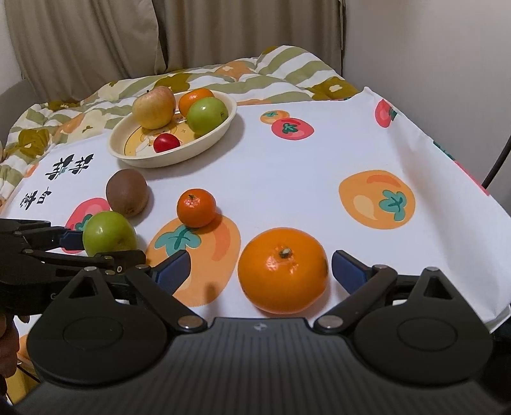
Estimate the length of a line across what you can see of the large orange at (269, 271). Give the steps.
Actual size ≈ 5.5 cm
Endpoints: (237, 271), (328, 271)
Size in pixels = 328 - 237 = 91 px
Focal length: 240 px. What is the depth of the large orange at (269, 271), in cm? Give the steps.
Depth = focal length · actual size / size in pixels = 240 · 5.5 / 91 = 14.5 cm
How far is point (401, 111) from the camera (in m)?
0.825
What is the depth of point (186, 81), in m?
0.879
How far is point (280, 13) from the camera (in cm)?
105.4
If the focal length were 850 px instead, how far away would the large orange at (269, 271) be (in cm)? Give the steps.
Depth = focal length · actual size / size in pixels = 850 · 5.5 / 91 = 51.4 cm
